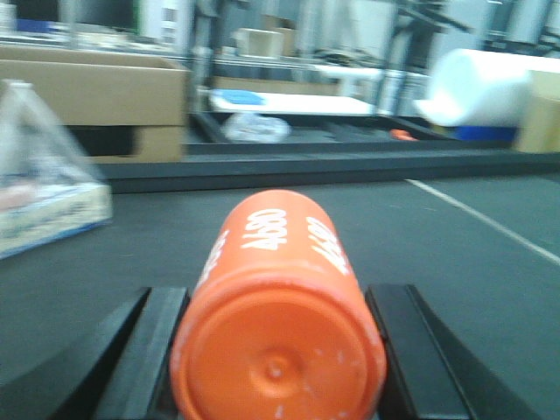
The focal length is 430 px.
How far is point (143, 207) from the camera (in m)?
0.97
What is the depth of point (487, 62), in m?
1.68
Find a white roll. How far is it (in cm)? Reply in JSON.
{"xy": [477, 87], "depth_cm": 162.0}
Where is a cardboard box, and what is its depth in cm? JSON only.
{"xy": [90, 87], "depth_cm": 92.5}
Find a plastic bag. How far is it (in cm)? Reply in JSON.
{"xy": [249, 127], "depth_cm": 136.7}
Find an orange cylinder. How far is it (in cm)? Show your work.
Pixel: (278, 340)
Opposite edges: (189, 304), (365, 304)
Size in pixels = 365 − 189 = 176 px
True size ≈ 4.0 cm
Distance = focal length × true size ÷ size in pixels = 430 × 4.0 ÷ 176 = 9.8 cm
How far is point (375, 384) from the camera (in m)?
0.09
